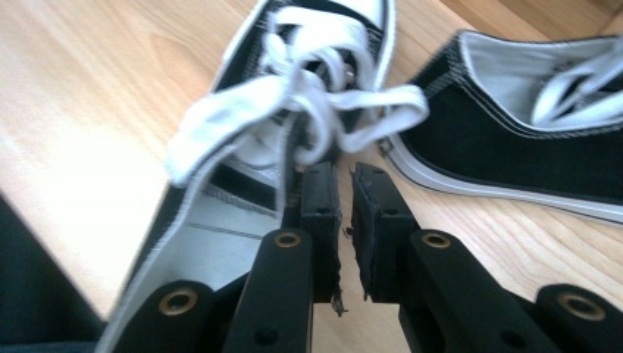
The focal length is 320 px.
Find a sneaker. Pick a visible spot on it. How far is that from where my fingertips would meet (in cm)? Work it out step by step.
Where the fingertips would meet: at (336, 194), depth ≈ 11.2 cm
Sneaker: at (517, 138), depth ≈ 14.0 cm
Ahead = object depth - fingertip depth = 14.0 - 11.2 = 2.8 cm
Right of the fingertips ≈ 8.2 cm
Down from the fingertips ≈ -2.3 cm
Total distance = sqrt(ahead^2 + right^2 + down^2) = sqrt(2.8^2 + 8.2^2 + (-2.3)^2) = 9.0 cm
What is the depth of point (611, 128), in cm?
13.6
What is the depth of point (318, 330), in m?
0.168
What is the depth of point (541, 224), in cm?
19.1
